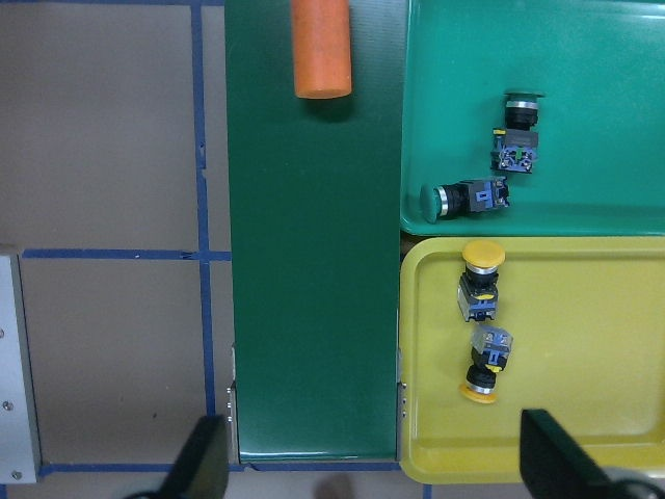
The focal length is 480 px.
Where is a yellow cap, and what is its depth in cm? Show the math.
Location: (483, 254)
Edges: (462, 254), (504, 254)
Span in the image = 504 - 462 = 42 px
Physical span ≈ 3.7 cm
Distance from the camera = focal length × physical span / span in the image = 480 × 3.7 / 42 = 42.3 cm
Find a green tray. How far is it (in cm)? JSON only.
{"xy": [592, 54], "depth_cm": 47.0}
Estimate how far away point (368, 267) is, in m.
0.430
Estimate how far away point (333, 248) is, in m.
0.427
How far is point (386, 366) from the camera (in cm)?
44.5
